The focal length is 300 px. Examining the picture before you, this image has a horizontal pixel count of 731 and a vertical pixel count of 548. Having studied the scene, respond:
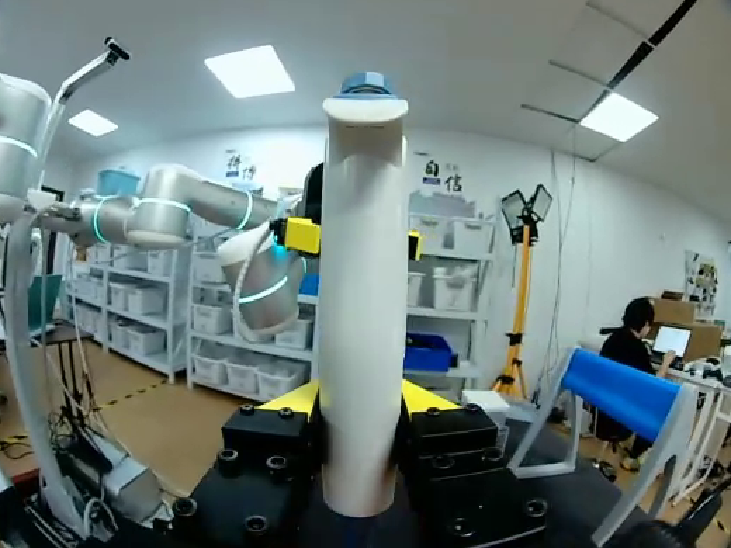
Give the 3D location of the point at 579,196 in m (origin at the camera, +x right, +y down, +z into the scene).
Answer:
(2.201, -0.799, 2.389)

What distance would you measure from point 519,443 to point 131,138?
461.8 centimetres

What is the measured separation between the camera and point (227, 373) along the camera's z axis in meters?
2.12

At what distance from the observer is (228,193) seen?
62.0cm

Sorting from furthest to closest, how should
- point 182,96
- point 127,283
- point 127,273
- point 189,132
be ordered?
point 189,132, point 127,283, point 127,273, point 182,96

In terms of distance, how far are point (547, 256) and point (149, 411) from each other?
3521 millimetres

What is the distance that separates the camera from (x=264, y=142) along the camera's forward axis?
271.8 cm

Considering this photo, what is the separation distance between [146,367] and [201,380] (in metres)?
0.82

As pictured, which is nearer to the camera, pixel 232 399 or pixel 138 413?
pixel 138 413

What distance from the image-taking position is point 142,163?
9.562 ft

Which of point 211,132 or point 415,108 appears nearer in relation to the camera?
point 415,108

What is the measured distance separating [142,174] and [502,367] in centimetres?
466.0

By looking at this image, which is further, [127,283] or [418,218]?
[127,283]

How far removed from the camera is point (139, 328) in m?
2.38

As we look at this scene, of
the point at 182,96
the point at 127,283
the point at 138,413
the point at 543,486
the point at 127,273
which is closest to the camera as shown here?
the point at 543,486

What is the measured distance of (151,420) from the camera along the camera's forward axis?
1449 millimetres

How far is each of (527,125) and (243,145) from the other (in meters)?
2.82

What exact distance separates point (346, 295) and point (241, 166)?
10.333ft

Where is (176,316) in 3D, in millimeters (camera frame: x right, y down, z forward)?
(-1733, 393, 2309)

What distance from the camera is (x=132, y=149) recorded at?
2.95 meters

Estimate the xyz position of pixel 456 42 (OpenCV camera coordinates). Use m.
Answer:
(0.582, -1.470, 1.399)

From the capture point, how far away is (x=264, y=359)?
2342 mm

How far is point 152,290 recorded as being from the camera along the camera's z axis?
7.972ft
